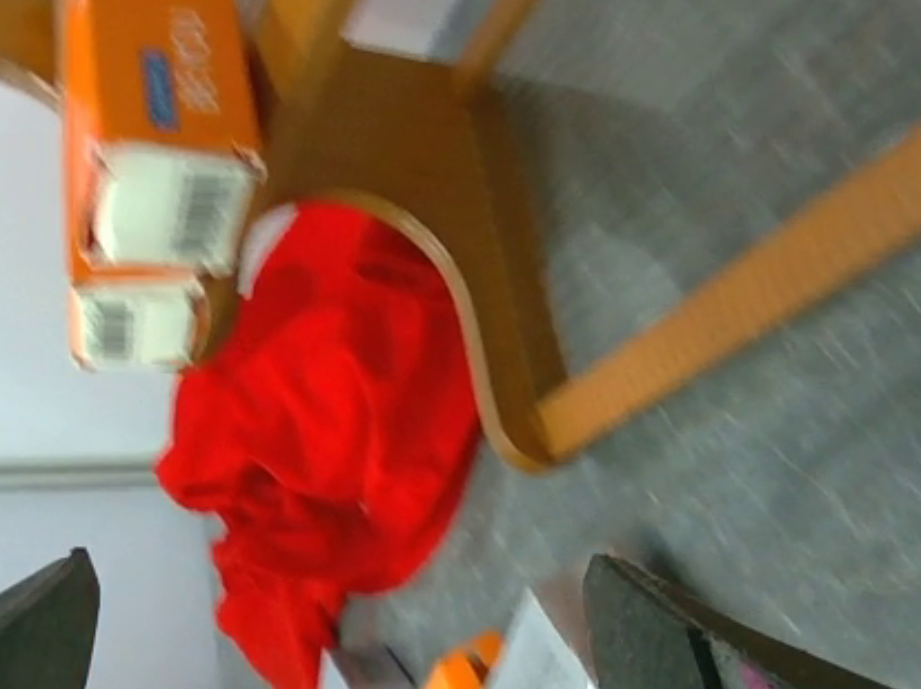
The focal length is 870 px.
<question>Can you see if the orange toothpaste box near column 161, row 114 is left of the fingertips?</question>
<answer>Yes.</answer>
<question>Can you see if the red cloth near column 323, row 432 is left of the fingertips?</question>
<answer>Yes.</answer>
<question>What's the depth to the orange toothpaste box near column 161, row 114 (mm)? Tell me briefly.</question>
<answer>Depth: 172 millimeters.</answer>
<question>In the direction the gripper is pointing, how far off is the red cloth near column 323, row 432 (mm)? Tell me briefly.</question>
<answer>Still 234 millimeters.</answer>
